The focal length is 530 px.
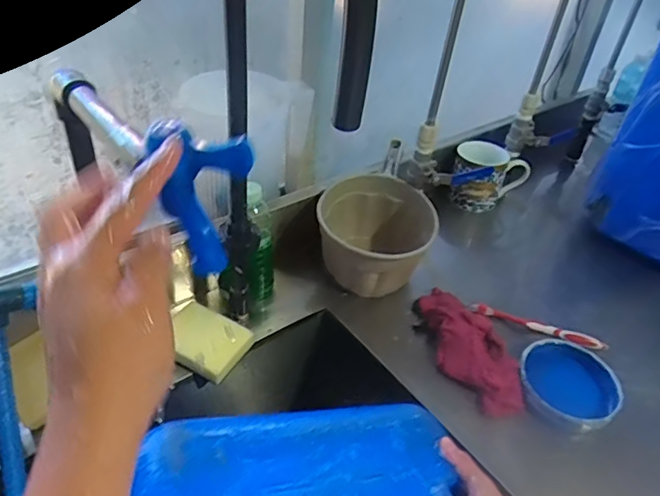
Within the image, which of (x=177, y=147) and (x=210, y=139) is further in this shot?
(x=210, y=139)

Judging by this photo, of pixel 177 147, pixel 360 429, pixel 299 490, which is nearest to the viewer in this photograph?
pixel 177 147

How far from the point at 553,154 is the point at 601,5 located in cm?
33.2

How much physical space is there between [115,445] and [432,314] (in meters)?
0.556

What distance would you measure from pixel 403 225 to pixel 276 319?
0.250 m

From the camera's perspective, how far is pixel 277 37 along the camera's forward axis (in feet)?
2.532

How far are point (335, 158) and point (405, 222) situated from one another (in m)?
0.183

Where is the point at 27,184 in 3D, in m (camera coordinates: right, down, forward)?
(-0.379, -0.079, 0.667)

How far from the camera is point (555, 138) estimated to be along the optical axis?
44.01 inches

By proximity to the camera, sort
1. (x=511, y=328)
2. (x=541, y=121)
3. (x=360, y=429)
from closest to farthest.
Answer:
1. (x=360, y=429)
2. (x=511, y=328)
3. (x=541, y=121)

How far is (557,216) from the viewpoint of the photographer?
120.8cm

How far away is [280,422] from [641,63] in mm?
1180

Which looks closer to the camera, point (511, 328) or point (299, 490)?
point (299, 490)

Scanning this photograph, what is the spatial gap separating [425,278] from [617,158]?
353mm

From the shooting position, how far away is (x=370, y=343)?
2.328 feet

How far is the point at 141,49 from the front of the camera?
655 millimetres

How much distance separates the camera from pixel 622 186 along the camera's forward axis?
86.2cm

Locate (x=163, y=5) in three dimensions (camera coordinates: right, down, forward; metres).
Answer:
(-0.215, -0.312, 0.688)

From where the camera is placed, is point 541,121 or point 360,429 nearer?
point 360,429

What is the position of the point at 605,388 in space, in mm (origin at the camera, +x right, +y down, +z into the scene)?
(354, 181, 685)

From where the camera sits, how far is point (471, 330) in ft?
2.279

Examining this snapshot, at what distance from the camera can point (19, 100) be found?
2.023 ft

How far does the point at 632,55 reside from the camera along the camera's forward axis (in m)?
1.233
